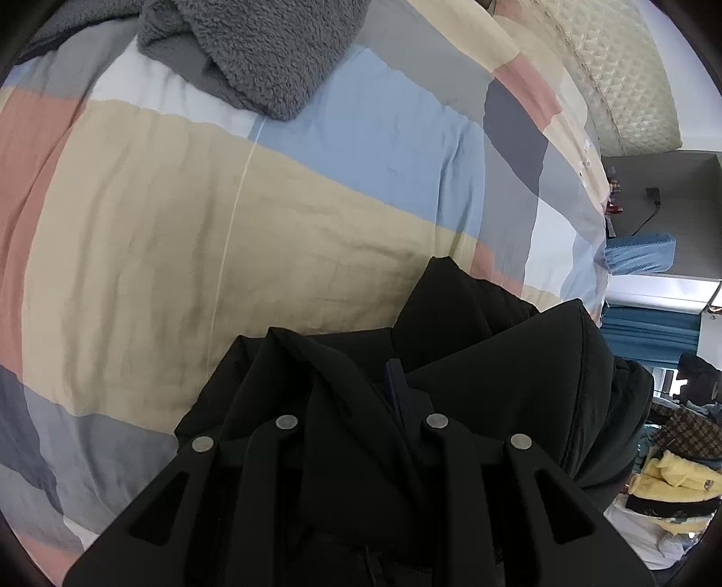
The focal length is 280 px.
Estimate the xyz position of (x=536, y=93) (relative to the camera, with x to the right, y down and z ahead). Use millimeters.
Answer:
(336, -385, 334)

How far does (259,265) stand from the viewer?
0.19 meters

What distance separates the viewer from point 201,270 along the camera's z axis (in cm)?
16.5

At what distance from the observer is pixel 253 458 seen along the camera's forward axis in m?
0.06

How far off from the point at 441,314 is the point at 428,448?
0.15 meters

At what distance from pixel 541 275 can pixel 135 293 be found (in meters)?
0.53

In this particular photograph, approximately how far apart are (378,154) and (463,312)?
5.99 inches

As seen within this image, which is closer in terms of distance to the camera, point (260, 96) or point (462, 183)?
point (260, 96)

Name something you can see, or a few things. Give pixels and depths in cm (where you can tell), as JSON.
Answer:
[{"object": "checked bed", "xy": [158, 235], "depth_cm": 14.8}, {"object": "black jacket", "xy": [496, 384]}, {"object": "patchwork bed", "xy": [189, 253], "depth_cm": 16.0}]

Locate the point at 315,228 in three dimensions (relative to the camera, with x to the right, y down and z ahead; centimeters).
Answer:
(-3.3, -5.2, 20.4)

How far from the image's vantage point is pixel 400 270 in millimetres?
244

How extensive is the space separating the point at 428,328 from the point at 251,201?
16.2 centimetres

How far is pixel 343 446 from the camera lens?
7.5 centimetres

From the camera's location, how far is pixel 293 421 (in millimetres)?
81

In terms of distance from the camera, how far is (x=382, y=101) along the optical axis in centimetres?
21.4

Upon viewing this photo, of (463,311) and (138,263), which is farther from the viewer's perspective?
(463,311)

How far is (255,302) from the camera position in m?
0.19

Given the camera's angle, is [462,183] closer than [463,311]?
No
